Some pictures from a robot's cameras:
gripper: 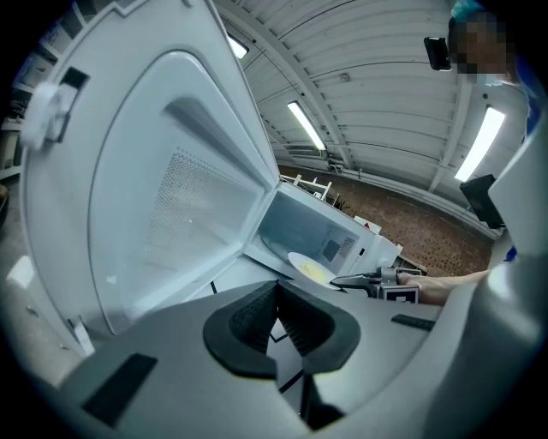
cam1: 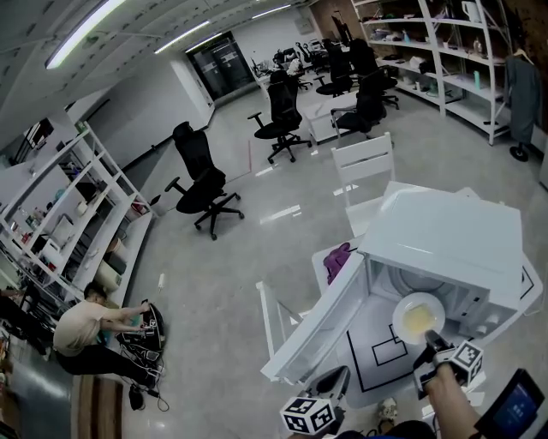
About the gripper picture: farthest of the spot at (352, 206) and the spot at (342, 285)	the spot at (352, 206)
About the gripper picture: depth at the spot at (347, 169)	2.8 m
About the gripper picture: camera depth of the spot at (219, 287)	0.2 m
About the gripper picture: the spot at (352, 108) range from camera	1.5 m
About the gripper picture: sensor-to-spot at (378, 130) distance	1.6 m
